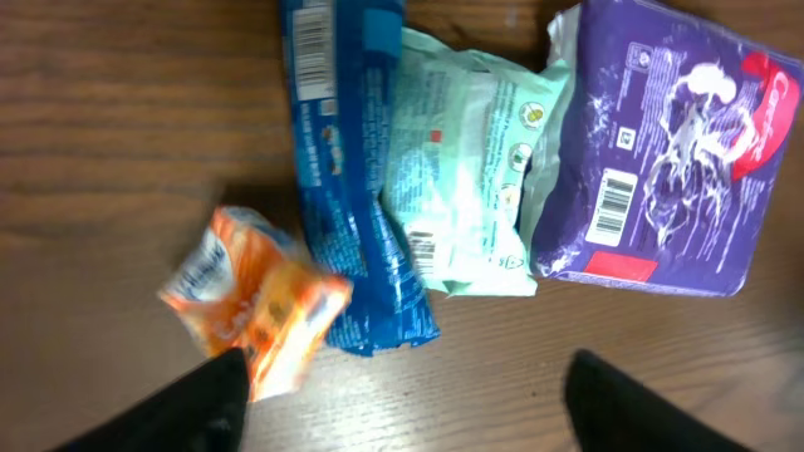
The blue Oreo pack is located 5.1 inches from the end effector's fingertips.
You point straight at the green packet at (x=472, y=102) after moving 1.2 inches to the right and 1.7 inches up.
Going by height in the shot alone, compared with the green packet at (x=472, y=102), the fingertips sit lower.
